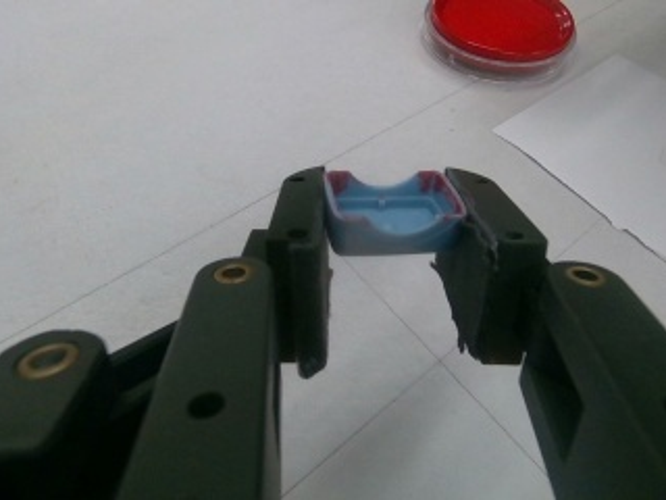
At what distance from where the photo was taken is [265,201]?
17.7 centimetres

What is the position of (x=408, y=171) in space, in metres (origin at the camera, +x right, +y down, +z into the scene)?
(0.032, -0.033, 0.187)

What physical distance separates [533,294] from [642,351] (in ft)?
0.081

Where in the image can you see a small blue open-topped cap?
[392, 223]

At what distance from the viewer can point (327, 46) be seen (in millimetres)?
237

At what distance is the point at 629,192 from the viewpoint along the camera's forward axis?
0.182 metres

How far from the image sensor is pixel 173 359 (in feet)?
0.200

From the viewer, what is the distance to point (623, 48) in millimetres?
242

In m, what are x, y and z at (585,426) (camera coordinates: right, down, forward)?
(0.036, 0.025, 0.062)

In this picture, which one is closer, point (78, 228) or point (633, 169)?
point (78, 228)

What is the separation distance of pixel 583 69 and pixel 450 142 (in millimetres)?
99

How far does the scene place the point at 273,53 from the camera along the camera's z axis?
0.764 feet

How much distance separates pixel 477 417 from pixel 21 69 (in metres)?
0.251

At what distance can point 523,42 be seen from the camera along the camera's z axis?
220 mm

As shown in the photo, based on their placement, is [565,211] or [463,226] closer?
[463,226]

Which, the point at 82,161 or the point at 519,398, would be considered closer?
the point at 519,398

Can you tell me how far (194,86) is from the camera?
0.710 ft

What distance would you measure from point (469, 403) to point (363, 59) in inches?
6.93
